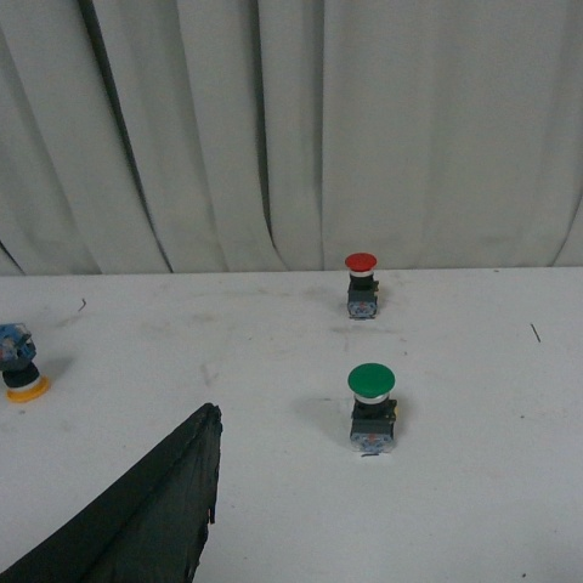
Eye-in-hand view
How far forward along the tool axis does the round cap @ (372, 379) sit relative to the gripper's fingertips, in centimetres? Digits only.
=> 23.3
